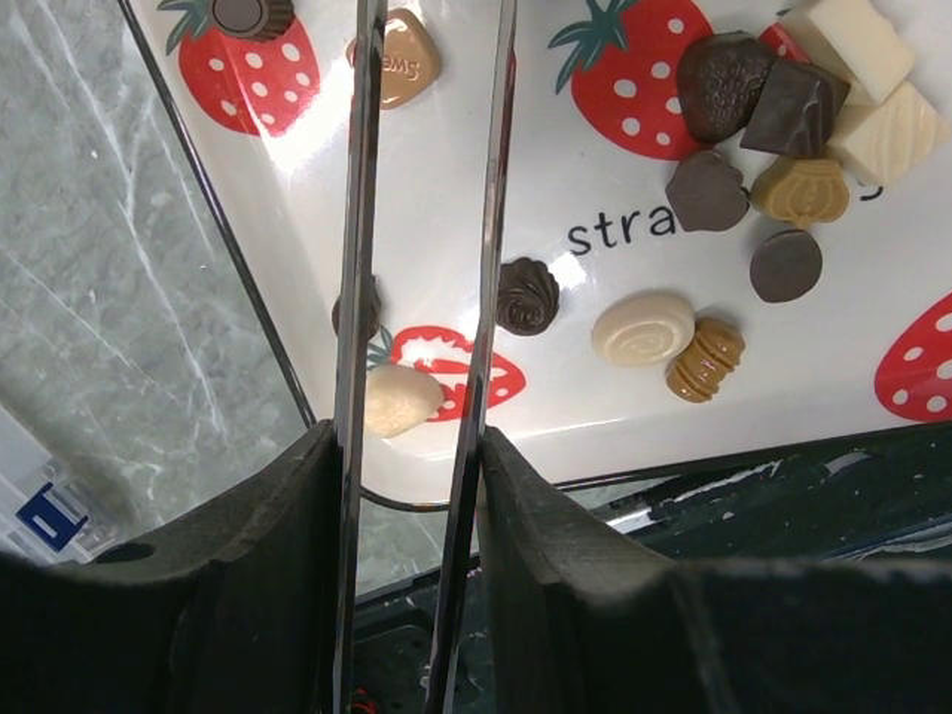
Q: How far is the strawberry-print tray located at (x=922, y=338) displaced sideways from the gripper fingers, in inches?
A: 7.4 in to the right
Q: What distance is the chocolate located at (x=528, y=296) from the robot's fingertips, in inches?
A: around 4.1 in
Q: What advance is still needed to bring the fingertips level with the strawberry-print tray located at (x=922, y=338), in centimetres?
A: around 7.9 cm
